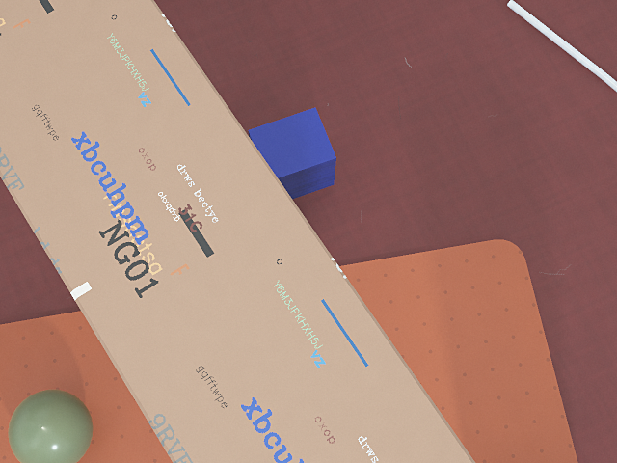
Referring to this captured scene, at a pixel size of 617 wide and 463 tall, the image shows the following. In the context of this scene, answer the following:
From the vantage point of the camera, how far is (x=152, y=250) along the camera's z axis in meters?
0.224

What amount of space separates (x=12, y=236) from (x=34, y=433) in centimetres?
12.1

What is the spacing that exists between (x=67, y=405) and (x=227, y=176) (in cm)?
25.7

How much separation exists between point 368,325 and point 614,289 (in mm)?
323

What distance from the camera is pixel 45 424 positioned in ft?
1.443

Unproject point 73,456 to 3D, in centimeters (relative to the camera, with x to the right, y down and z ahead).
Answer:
(-11.1, 10.7, 44.8)

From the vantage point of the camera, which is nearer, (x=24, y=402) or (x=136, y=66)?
(x=136, y=66)

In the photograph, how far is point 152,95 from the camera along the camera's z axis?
237 mm

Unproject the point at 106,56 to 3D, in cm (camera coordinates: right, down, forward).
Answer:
(-5.1, -4.4, 24.0)

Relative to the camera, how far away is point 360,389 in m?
0.215

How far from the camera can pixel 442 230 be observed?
0.515 meters

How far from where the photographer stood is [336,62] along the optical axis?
1.787 feet

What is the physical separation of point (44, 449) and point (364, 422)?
0.270 m

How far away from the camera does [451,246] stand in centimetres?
51.2

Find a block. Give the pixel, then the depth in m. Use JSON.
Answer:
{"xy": [297, 152], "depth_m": 0.485}

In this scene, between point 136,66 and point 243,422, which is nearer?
point 243,422

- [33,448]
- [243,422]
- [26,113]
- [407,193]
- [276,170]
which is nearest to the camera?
[243,422]

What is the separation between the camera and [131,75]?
9.37 inches
